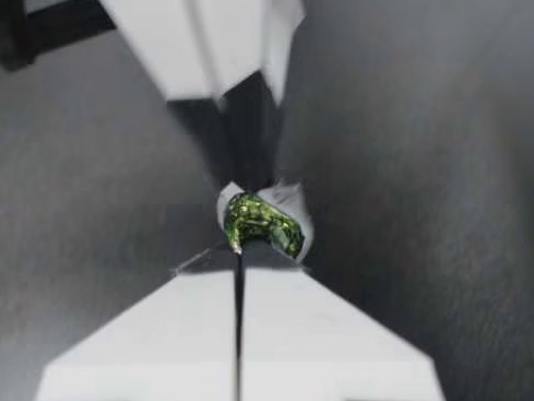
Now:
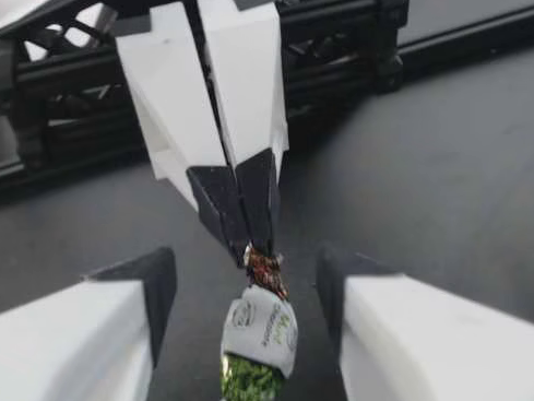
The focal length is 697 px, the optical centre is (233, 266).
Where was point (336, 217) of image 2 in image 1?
[316, 40]
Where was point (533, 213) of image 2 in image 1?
[531, 46]
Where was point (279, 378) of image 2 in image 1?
moved
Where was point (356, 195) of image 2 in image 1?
[339, 13]
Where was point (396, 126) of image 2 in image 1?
out of view
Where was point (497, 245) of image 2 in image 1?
[489, 81]
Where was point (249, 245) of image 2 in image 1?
moved
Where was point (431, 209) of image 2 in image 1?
[421, 35]
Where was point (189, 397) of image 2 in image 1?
[154, 237]
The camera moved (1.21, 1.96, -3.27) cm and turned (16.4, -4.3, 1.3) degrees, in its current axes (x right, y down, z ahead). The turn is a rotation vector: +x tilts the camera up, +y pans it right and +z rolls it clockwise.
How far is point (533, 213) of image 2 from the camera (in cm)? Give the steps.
In image 1: (531, 46)
Lens distortion: small
Without the rotation = (531, 46) rotated by (-16.4, 4.3, -1.3) degrees = (576, 242)
Shift in x = 576 − 533 = 43 px
Pixels from centre = 576 − 233 = 343 px
Depth = (focal length × move right − pixels from centre × move ahead) / shift = (697 × 1.21 − 343 × (-3.27)) / 43 = (843.37 − (-1121.61)) / 43 = 1964.98 / 43 = 45.7 cm
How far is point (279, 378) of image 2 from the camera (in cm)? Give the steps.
In image 1: it moved, so can't triangulate
Estimated depth ≈ 17.8 cm
